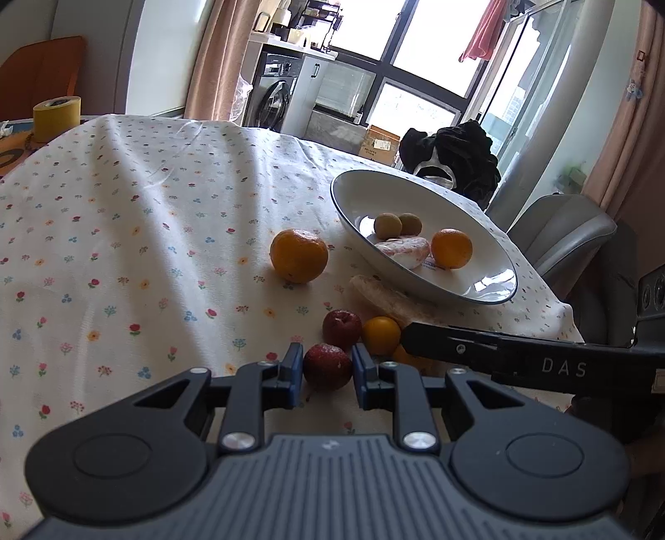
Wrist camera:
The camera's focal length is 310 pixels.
Which is the more distant of the dark garment at <457, 158> and the big pomelo segment at <391, 297>?
dark garment
The mandarin at <452, 248> is how far from the camera, in mm?
273
How far does the camera sit from the floral tablecloth at <146, 233>, in mm?
184
